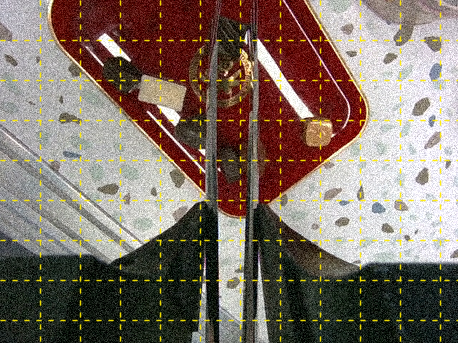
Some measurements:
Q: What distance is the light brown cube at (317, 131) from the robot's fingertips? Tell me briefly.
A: Looks like 14.6 centimetres.
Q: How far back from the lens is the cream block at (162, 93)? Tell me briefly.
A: 22.8 centimetres.
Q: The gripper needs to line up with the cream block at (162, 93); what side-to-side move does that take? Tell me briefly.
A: About 5.7 centimetres left.
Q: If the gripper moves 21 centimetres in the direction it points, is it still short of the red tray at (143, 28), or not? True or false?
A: False
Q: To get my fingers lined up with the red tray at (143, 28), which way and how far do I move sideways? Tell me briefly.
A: 7.3 centimetres left, more or less.
